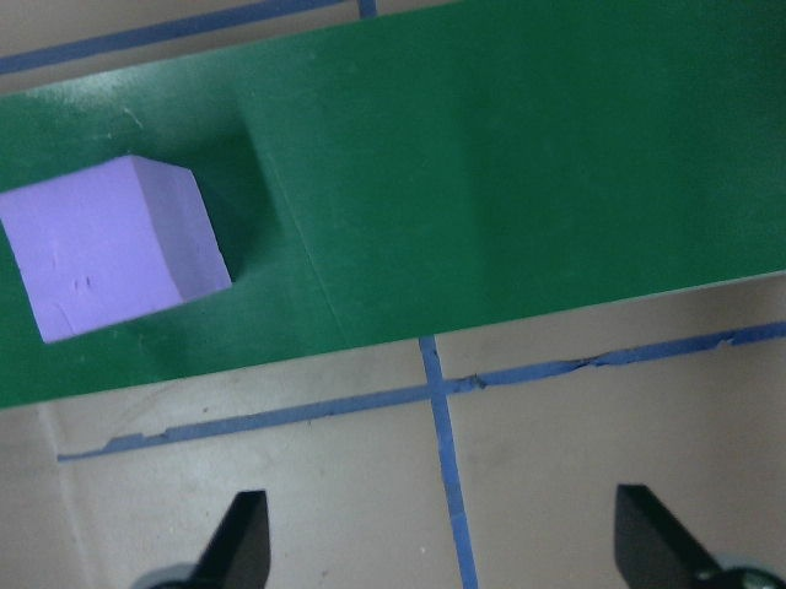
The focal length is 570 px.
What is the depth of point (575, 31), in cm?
26.0
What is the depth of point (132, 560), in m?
0.383
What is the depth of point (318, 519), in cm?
37.6
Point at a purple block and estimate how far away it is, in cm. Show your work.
Position in the image: (113, 239)
Opposite edges: (21, 270), (205, 214)
Apparent size = sqrt((205 - 21)^2 + (270 - 214)^2) = 192 px
Real size ≈ 7.8 cm
Distance from the camera = focal length * real size / apparent size = 570 * 7.8 / 192 = 23.2 cm
